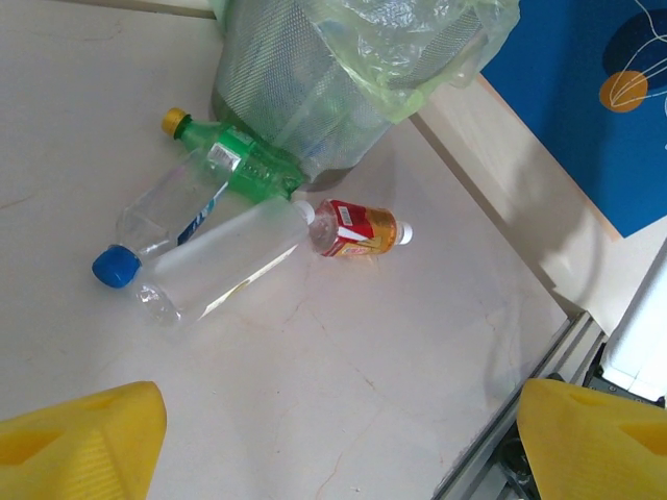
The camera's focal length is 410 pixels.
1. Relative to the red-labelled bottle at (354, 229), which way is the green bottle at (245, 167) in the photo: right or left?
left
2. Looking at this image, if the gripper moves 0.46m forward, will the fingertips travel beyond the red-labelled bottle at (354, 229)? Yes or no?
Yes
